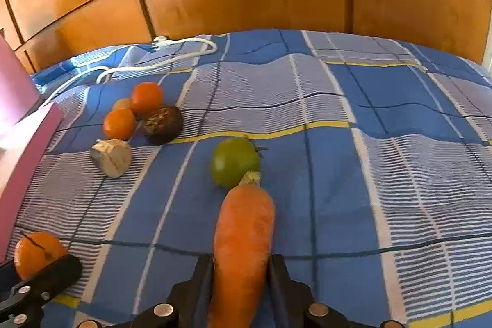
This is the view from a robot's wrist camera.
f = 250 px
<question>From what you can see, is the green fruit seen at [237, 157] narrow enough to fit between fingers opened to 10 mm?</question>
<answer>no</answer>
<question>So if the carrot seen at [246, 219] were to go to where the green fruit seen at [237, 157] is, what's that move in the camera's left/right, up/down and forward/back? Give it in mm. No need to be exact.</question>
<answer>5 mm left, 35 mm up, 34 mm forward</answer>
